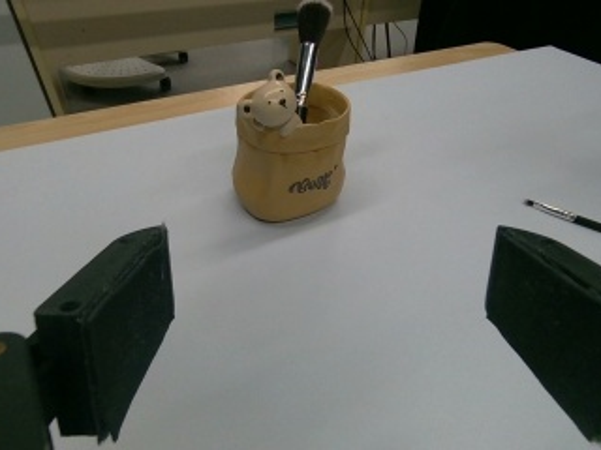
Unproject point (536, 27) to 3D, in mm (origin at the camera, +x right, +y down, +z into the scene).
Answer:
(766, -645, 1340)

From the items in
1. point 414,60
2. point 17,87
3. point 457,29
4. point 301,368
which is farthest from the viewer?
point 457,29

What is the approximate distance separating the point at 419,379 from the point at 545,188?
0.749ft

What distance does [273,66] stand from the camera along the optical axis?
2.113m

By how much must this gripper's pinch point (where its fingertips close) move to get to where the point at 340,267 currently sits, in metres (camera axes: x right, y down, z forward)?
(0.021, 0.021, 0.159)

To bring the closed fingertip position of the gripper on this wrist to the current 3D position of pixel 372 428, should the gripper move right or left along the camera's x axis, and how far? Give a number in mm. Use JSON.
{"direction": "right", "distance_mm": 28}

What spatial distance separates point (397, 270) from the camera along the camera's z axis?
0.893 feet

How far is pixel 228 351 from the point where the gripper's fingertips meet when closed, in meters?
0.133

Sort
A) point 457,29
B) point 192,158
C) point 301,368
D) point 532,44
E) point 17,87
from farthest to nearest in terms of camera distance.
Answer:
point 457,29, point 532,44, point 17,87, point 192,158, point 301,368

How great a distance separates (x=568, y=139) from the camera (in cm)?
41.7

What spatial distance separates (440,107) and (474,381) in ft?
1.087

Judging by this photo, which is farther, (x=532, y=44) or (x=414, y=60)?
(x=532, y=44)

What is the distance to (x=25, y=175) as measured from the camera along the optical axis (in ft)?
1.099

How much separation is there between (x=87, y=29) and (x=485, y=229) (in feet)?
4.446

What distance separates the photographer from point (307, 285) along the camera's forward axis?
0.259 metres

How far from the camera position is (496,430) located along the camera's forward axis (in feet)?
0.646

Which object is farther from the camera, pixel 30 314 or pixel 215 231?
pixel 215 231

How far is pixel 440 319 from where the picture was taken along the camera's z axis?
24.4 centimetres

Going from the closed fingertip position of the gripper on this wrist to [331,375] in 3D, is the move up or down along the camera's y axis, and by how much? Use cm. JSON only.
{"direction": "down", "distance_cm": 7.2}

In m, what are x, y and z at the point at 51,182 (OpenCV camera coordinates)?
(-0.205, -0.035, 0.328)

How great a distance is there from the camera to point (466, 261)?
28.2 centimetres

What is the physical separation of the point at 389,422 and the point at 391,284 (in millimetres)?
89

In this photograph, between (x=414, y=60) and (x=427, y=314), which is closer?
(x=427, y=314)

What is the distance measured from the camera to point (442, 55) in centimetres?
64.5

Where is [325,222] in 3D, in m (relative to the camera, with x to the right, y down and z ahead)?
(0.019, -0.002, 0.307)

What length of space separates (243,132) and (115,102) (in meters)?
1.739

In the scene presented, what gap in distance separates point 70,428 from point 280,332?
171 mm
